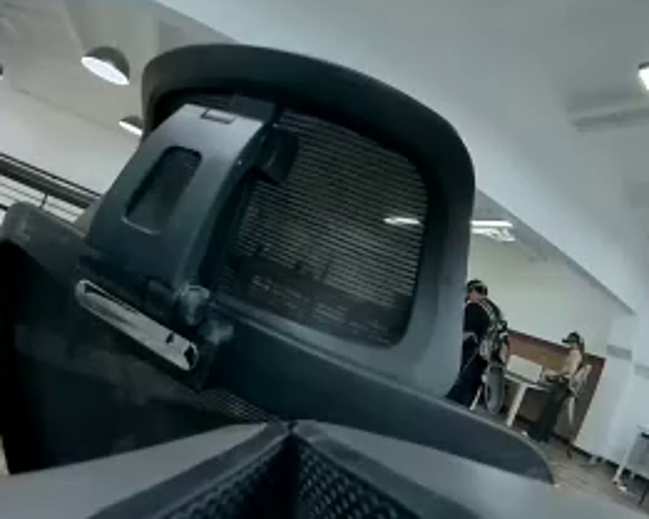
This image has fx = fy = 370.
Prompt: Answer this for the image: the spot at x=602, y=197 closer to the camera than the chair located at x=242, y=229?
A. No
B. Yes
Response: A

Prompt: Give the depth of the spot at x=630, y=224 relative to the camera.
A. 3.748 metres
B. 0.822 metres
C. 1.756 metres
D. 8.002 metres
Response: A

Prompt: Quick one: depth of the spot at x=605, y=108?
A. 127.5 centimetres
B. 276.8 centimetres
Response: B

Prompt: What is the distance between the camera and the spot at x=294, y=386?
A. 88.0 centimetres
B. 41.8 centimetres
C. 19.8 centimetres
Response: C

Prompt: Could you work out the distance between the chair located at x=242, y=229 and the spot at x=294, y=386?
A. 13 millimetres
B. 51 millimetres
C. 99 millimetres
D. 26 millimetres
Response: C

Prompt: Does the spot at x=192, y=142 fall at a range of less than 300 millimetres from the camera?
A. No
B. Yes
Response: B

